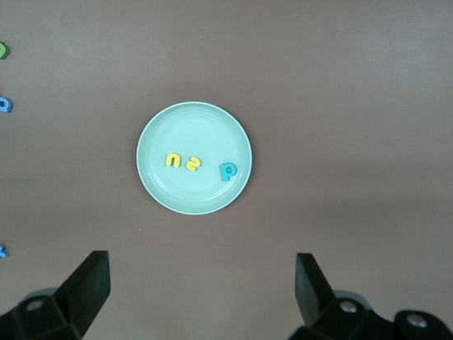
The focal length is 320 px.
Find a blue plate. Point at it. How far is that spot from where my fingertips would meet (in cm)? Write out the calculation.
Where the fingertips would meet: at (205, 260), depth ≈ 16.4 cm
Blue plate: at (201, 131), depth ≈ 55.8 cm
Ahead = object depth − fingertip depth = 55.8 − 16.4 = 39.4 cm
Right of the fingertips ≈ -3.2 cm
Down from the fingertips ≈ -8.3 cm
Total distance = √(ahead² + right² + down²) = √(39.4² + (-3.2)² + (-8.3)²) = 40.4 cm
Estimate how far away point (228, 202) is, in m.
0.558
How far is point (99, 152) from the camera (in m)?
0.572
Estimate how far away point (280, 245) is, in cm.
59.9
